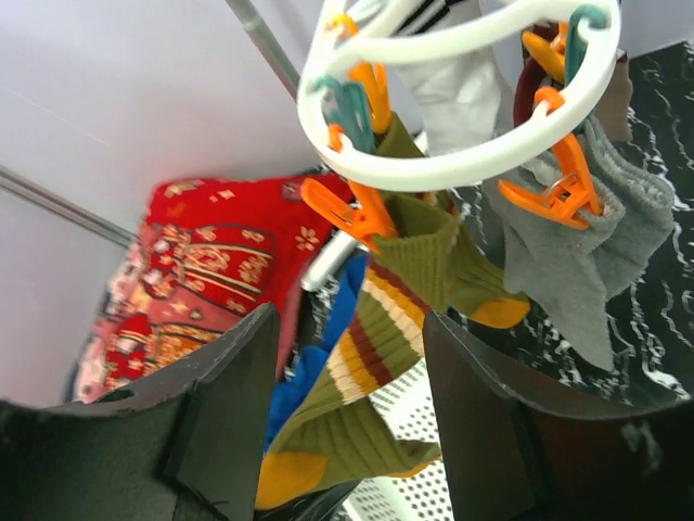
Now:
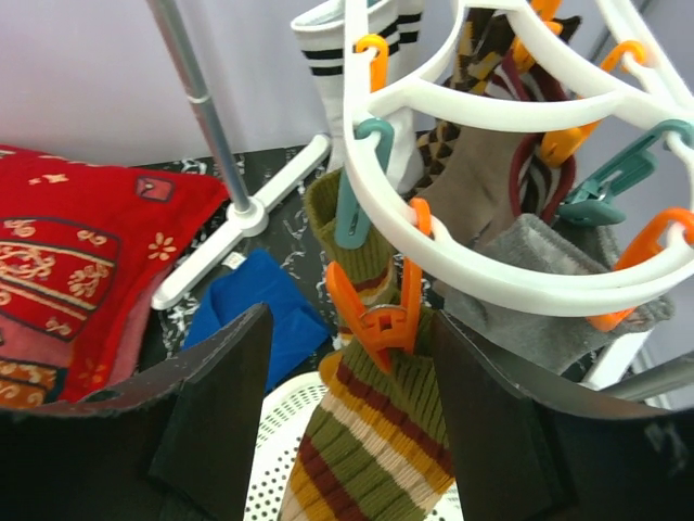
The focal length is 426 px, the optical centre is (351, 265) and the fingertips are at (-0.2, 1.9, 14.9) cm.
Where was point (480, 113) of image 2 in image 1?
[408, 50]
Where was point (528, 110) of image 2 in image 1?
[445, 37]
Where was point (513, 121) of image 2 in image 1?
[433, 49]
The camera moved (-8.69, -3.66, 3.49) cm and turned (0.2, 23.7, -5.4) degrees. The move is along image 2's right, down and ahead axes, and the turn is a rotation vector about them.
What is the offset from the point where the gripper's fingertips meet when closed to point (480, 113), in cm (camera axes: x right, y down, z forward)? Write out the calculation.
Same point in image 1: (408, 50)
Lens distortion: small
With the camera's turn undone = (408, 50) rotated by (-0.2, -23.7, 5.4) degrees = (249, 45)
Disparity in x = 249 - 480 = -231 px
Pixels from centre = 249 - 351 = -102 px
Depth = (focal length · move right - pixels from centre · move ahead) / disparity = (426 · (-8.69) - (-102) · 3.49) / (-231) = (-3701.94 - (-355.98)) / (-231) = -3345.96 / (-231) = 14.5 cm
Right of the camera = (x - centre x) · depth / focal length = (480 - 351) · 14.5 / 426 = 4.4 cm
Down from the camera = (y - centre y) · depth / focal length = (113 - 265) · 14.5 / 426 = -5.2 cm
Offset = (right, down, depth) - fingertips = (4.4, -5.2, 14.5) - (-0.2, 1.9, 14.9) = (4.6, -7.1, -0.4) cm
If I closed now, would that point be between the fingertips? no
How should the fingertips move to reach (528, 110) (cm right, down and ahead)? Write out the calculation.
Same point in image 1: (445, 37)
Lens distortion: small
With the camera's turn undone = (445, 37) rotated by (-0.2, -23.7, 5.4) degrees = (287, 44)
Disparity in x = 287 - 528 = -241 px
Pixels from centre = 287 - 351 = -64 px
Depth = (focal length · move right - pixels from centre · move ahead) / disparity = (426 · (-8.69) - (-64) · 3.49) / (-241) = (-3701.94 - (-223.36)) / (-241) = -3478.58 / (-241) = 14.4 cm
Right of the camera = (x - centre x) · depth / focal length = (528 - 351) · 14.4 / 426 = 6.0 cm
Down from the camera = (y - centre y) · depth / focal length = (110 - 265) · 14.4 / 426 = -5.2 cm
Offset = (right, down, depth) - fingertips = (6.0, -5.2, 14.4) - (-0.2, 1.9, 14.9) = (6.2, -7.1, -0.5) cm
If I closed now, would that point be between the fingertips? no
